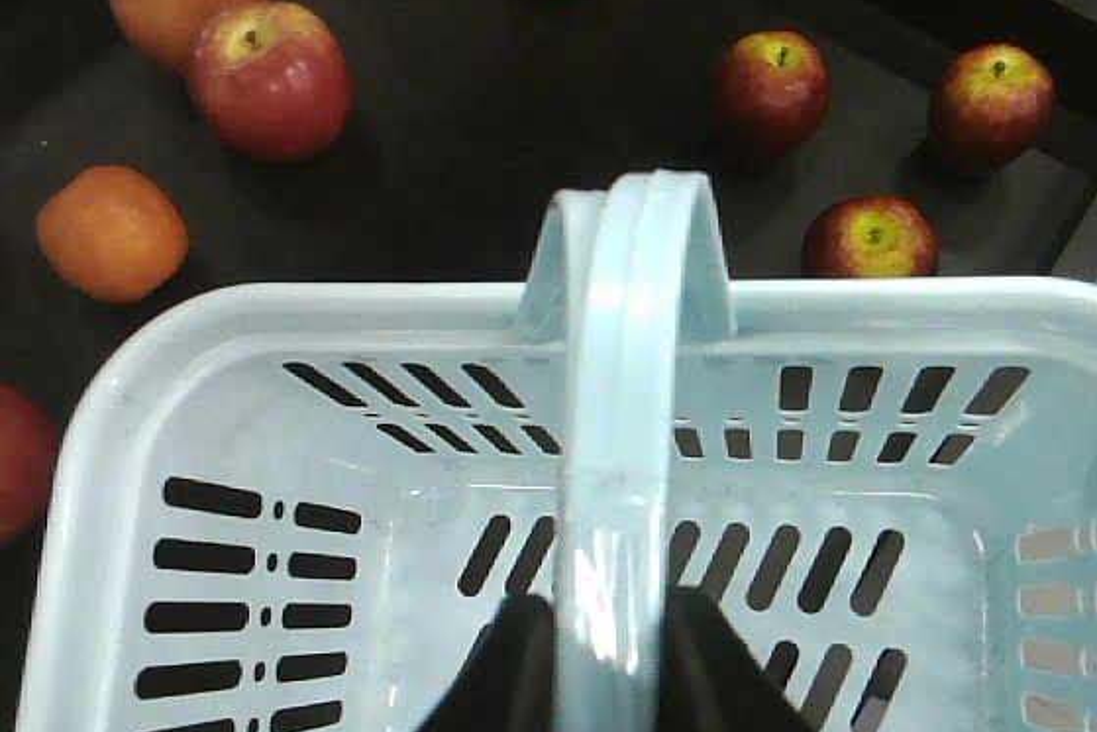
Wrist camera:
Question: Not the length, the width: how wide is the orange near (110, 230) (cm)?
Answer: 7.1 cm

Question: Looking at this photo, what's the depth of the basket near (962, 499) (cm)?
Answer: 32.3 cm

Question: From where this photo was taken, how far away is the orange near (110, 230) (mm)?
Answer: 530 mm

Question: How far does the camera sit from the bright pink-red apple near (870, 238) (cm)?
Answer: 52.6 cm

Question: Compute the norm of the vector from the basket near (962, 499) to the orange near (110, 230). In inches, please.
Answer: 18.0 in

